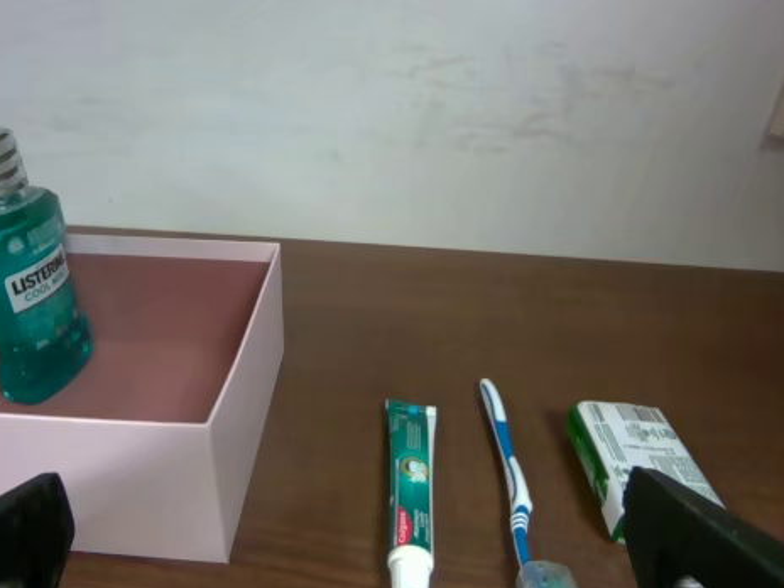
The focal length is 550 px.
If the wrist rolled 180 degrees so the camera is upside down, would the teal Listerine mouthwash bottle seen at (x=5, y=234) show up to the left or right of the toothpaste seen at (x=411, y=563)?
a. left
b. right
b.
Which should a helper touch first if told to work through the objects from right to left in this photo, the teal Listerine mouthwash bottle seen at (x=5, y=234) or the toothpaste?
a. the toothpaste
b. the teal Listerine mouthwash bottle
a.
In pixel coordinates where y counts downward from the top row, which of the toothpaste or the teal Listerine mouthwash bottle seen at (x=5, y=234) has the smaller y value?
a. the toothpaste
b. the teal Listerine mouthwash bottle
b.
